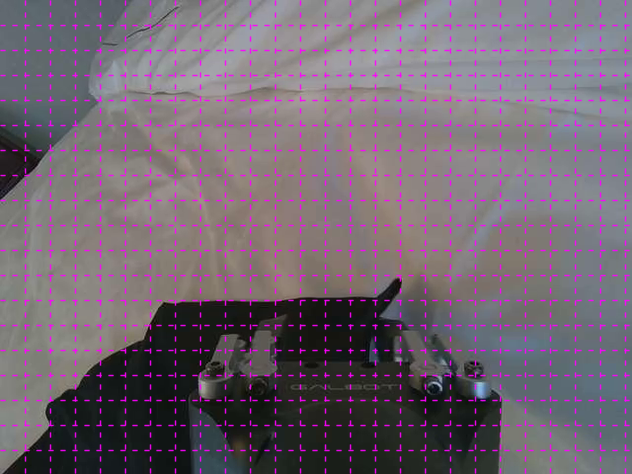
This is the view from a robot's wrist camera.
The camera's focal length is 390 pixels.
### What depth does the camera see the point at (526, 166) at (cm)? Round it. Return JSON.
{"answer_cm": 21}

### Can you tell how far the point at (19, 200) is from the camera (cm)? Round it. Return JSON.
{"answer_cm": 101}

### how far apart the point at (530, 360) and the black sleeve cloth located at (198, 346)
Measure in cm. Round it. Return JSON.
{"answer_cm": 20}

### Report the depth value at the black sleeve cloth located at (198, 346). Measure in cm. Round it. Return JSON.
{"answer_cm": 27}

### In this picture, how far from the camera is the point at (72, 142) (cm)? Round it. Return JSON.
{"answer_cm": 104}

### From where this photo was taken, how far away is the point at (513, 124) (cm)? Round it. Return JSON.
{"answer_cm": 23}

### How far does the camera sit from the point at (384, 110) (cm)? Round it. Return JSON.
{"answer_cm": 31}

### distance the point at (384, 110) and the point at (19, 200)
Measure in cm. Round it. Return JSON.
{"answer_cm": 109}

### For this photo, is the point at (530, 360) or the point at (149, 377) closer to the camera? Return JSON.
{"answer": "point at (530, 360)"}

